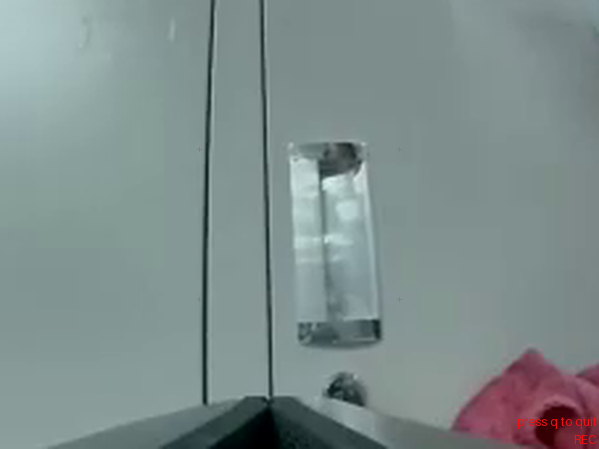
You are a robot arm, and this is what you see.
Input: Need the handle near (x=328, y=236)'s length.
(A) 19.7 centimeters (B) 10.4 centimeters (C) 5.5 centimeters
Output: (B) 10.4 centimeters
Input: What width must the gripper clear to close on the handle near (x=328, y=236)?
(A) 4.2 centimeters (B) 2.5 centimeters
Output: (A) 4.2 centimeters
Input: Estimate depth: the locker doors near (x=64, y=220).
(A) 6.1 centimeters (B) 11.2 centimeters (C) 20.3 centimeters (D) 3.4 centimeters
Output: (C) 20.3 centimeters
